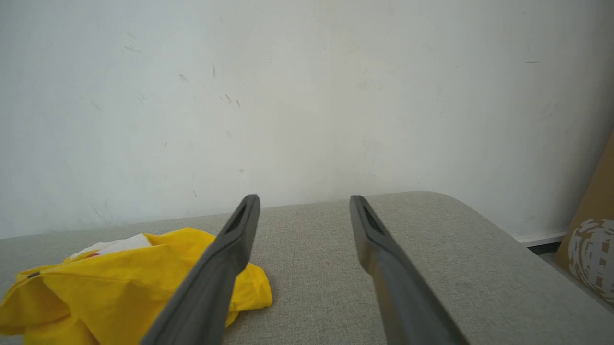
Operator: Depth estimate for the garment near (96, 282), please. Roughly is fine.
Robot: 165 mm
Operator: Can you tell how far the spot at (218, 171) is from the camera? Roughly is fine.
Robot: 551 mm
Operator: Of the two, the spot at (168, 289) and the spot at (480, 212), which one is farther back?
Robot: The spot at (480, 212)
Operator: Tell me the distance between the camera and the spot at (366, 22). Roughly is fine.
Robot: 450 mm
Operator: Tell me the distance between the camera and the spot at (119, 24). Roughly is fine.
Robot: 431 mm
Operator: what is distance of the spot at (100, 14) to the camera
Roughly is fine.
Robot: 422 mm
